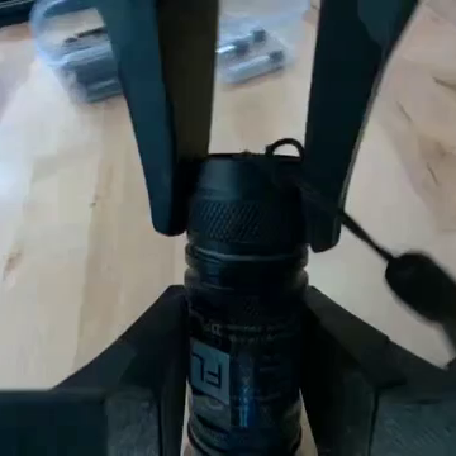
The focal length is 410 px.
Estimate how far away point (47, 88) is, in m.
0.358
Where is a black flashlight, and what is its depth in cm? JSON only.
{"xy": [245, 285], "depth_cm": 8.2}
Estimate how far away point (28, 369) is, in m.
0.176
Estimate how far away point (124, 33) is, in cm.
7.6
